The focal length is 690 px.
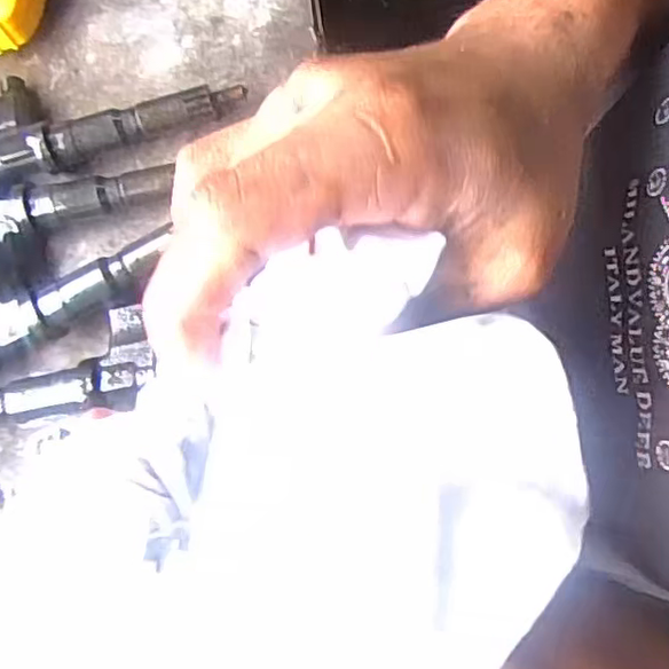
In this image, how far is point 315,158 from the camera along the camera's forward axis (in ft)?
0.444

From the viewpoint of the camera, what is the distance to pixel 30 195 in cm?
40.1

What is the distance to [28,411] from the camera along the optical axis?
38.7cm

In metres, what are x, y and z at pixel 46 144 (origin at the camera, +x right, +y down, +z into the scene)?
(-0.164, -0.110, 0.403)

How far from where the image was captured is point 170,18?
435 millimetres

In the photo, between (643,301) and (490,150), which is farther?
(643,301)

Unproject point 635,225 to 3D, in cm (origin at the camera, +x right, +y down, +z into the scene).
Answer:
(9.9, -3.6, 21.6)

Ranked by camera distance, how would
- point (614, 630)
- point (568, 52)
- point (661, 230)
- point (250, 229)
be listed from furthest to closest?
1. point (614, 630)
2. point (661, 230)
3. point (568, 52)
4. point (250, 229)

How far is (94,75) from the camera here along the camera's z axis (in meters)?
0.435

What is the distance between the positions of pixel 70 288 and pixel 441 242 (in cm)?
27.7

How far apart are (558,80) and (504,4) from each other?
0.040m

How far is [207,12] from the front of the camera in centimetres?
43.2

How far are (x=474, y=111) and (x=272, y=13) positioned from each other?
326 millimetres

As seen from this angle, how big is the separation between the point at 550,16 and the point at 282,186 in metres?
0.108

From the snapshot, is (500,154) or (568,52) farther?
(568,52)

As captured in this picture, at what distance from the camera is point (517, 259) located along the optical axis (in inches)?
6.37

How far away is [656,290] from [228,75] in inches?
12.22

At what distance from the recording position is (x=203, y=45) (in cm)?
42.7

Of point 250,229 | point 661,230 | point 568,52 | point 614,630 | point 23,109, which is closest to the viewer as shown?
point 250,229

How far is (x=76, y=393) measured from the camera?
38.3cm

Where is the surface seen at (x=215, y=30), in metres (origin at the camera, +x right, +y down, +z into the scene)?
(-0.074, -0.193, 0.429)

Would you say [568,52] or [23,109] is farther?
[23,109]
